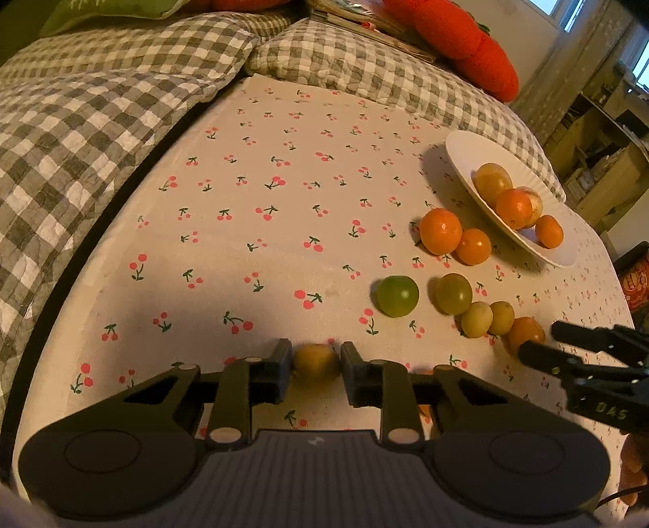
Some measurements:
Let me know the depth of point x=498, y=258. It's roughly 26.3 centimetres from the lens.
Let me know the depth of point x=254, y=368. It's roughly 10.5 centimetres from the lens.
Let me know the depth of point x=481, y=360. It's roughly 19.5 centimetres from the lens.
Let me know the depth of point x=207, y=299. It's roughly 16.9 centimetres from the lens.
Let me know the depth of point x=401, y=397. It's roughly 7.8 centimetres from the lens.
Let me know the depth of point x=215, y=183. It's roughly 21.8 centimetres from the lens.
